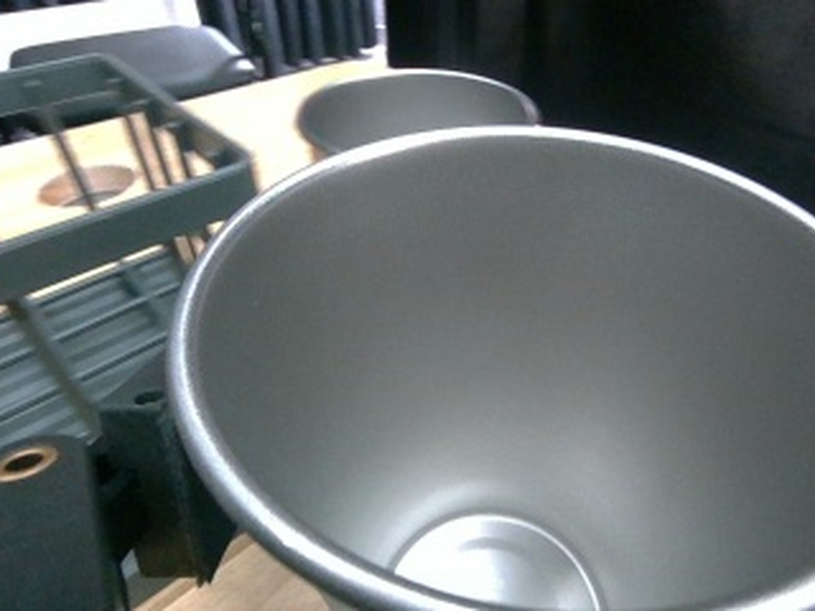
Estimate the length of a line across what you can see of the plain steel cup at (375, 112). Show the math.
True size ≈ 7.6 cm
Edges: (298, 125), (514, 89)
Size in the image = √((514 - 298)² + (125 - 89)²) = 219 px
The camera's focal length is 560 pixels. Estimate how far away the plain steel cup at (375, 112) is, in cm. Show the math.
Depth = focal length · true size / size in the image = 560 · 7.6 / 219 = 19.4 cm
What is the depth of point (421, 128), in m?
0.215
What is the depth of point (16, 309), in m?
0.093
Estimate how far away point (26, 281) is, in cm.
8.9
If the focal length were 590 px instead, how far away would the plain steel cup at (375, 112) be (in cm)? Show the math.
Depth = focal length · true size / size in the image = 590 · 7.6 / 219 = 20.5 cm
